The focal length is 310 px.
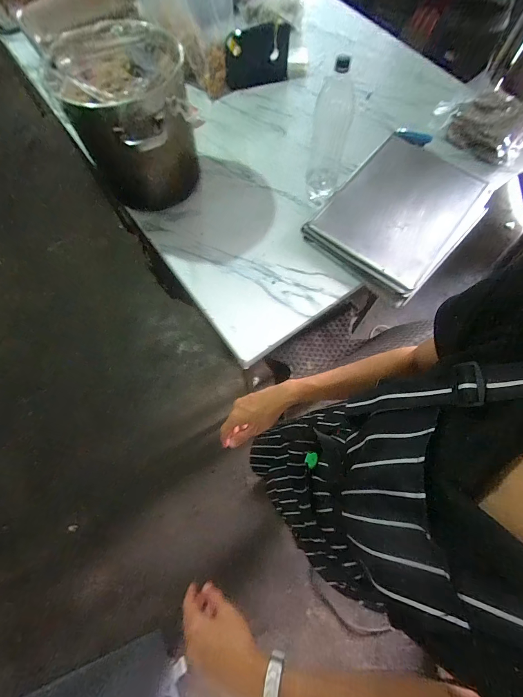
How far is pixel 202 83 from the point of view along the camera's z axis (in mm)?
1052

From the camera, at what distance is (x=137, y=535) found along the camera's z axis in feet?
4.040

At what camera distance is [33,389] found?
1.327 metres

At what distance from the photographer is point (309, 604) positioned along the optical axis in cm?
115.0

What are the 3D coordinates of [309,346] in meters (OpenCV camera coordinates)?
(0.163, -0.008, 1.063)

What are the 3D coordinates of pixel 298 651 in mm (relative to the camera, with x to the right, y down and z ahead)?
(130, 1051, 1083)

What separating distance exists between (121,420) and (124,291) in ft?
2.119

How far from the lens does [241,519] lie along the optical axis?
4.090 feet

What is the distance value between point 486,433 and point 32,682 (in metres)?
1.656

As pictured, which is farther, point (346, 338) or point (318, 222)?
point (346, 338)

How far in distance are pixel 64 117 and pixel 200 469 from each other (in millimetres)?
1204

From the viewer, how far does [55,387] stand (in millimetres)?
1350

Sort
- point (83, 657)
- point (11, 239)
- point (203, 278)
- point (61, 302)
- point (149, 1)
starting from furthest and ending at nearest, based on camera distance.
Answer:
point (11, 239), point (61, 302), point (83, 657), point (149, 1), point (203, 278)

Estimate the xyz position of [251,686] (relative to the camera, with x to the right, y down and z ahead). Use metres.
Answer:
(-0.011, 0.366, 0.338)

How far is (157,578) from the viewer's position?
1.182m

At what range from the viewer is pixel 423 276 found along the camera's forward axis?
31.34 inches

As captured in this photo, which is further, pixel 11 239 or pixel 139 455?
pixel 11 239

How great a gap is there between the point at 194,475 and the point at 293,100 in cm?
145.9

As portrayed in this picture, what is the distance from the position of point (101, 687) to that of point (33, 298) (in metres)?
1.437

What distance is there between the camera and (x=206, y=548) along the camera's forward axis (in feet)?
4.004

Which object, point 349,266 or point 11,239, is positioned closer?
point 349,266

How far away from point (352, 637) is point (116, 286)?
1757 millimetres

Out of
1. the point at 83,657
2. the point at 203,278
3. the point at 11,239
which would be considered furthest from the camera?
the point at 11,239
